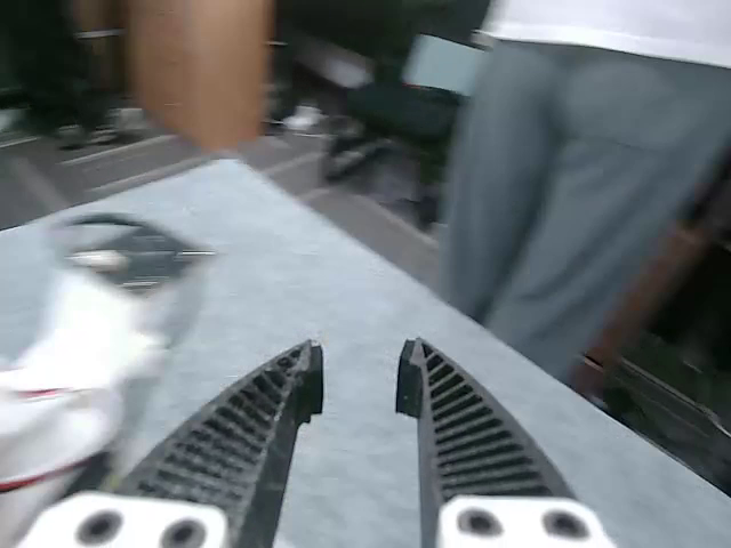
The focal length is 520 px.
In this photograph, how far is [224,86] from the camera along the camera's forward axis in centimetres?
192.5

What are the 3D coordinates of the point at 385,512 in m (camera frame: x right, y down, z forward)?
(0.020, 0.187, 0.401)

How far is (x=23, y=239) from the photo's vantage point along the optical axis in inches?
22.56

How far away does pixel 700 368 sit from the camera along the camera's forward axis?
54.57 inches

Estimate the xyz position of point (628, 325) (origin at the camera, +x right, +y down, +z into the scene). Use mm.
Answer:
(559, 118, 1083)

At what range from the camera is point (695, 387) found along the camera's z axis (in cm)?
132.6

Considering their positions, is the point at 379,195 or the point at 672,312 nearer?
the point at 672,312

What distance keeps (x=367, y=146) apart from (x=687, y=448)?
1.49 metres

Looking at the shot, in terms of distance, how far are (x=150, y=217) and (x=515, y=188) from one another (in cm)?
48.5

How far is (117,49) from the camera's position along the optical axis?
205.3 cm

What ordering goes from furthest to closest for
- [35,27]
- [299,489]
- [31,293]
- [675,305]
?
[35,27]
[675,305]
[31,293]
[299,489]

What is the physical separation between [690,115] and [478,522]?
60.8 centimetres

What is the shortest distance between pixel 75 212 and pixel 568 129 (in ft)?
1.96

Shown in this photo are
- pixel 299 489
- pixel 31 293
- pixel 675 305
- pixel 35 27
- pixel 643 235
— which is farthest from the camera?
pixel 35 27

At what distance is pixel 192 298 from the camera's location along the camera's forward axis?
538 mm

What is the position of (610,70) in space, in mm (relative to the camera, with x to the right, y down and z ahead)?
(274, -218, 569)

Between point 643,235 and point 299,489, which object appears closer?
point 299,489

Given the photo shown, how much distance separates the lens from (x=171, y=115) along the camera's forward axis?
2.04 metres

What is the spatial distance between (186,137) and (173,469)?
2149mm

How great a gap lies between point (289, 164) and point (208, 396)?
167.9 centimetres

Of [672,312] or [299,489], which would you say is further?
[672,312]

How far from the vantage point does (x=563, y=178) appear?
66.6 centimetres

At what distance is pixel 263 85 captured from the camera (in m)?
2.06
